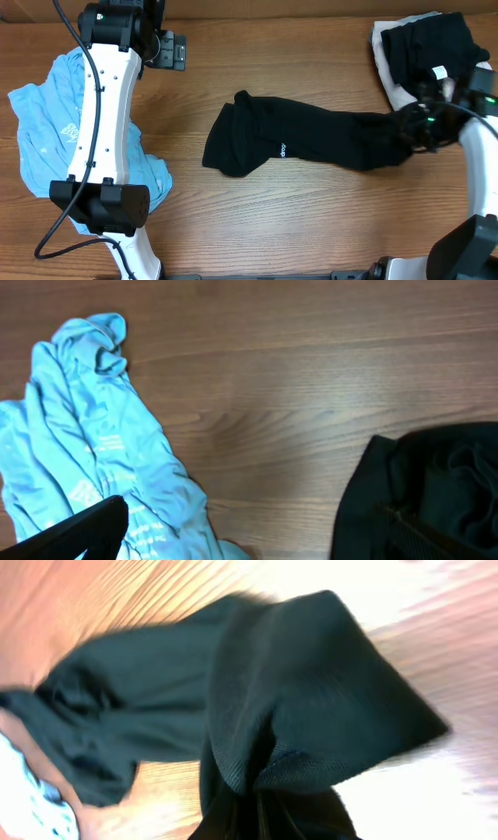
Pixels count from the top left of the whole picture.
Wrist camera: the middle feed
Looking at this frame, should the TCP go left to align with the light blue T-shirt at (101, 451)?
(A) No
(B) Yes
(B)
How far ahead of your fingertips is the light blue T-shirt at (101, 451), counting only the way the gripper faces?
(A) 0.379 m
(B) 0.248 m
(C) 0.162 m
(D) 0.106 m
(B)
